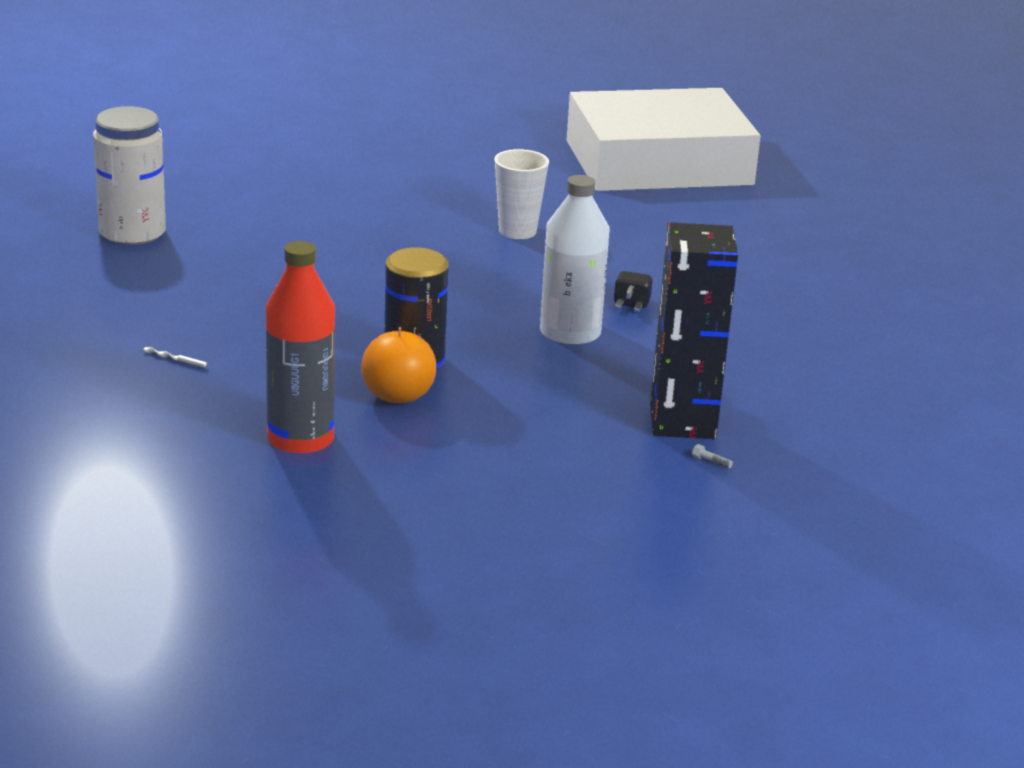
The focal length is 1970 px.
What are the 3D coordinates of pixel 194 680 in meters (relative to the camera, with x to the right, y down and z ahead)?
(-0.263, 0.246, 1.632)

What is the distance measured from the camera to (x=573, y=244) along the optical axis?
2.121 m

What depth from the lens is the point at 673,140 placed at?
2534mm

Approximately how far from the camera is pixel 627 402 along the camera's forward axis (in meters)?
2.073

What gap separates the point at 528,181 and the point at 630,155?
22.0cm

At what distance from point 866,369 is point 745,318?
6.45 inches

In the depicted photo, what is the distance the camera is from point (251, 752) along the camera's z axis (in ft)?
5.108

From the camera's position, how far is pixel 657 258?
7.814 feet

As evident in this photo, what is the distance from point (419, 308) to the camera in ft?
6.755

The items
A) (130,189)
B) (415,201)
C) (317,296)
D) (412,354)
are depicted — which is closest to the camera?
(317,296)

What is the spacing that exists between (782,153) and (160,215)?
0.869 metres

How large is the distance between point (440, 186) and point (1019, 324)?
2.460ft

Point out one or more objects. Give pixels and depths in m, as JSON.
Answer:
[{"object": "cup", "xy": [519, 191], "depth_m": 2.371}]

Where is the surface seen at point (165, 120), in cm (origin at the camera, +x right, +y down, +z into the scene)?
(-47.2, -35.9, 268.2)

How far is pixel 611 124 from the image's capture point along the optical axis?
2.561 metres

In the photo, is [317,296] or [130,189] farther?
[130,189]

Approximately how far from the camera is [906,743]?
1607 mm
